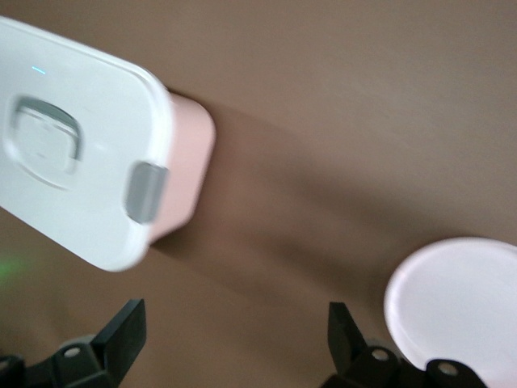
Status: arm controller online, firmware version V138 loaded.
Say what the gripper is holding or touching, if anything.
Nothing; it's empty
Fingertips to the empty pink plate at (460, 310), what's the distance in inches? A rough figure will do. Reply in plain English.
I estimate 13 in.
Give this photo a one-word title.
Tabletop
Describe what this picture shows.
A pale pink container with a white lid and grey clips sits on a brown surface near a round whitish-pink object, with two black gripper fingers at the bottom edge.
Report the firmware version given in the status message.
The firmware version is V138.
